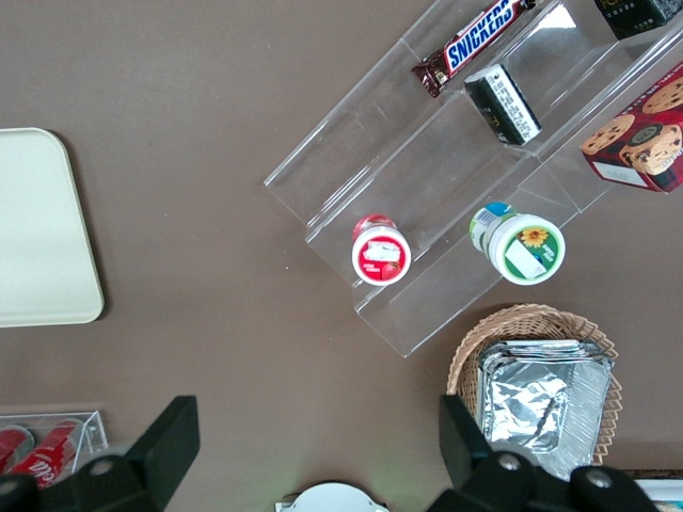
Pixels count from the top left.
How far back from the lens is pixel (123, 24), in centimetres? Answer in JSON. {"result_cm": 47.8}
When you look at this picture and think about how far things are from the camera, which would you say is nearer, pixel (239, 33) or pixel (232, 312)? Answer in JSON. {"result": "pixel (239, 33)"}
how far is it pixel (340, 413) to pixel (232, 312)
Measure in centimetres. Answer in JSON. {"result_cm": 23.1}
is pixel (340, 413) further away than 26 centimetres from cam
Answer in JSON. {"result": true}
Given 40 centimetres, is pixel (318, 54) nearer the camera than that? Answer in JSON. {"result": false}
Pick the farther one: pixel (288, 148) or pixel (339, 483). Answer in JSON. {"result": "pixel (339, 483)"}
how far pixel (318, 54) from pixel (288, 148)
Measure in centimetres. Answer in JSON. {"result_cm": 11.6}
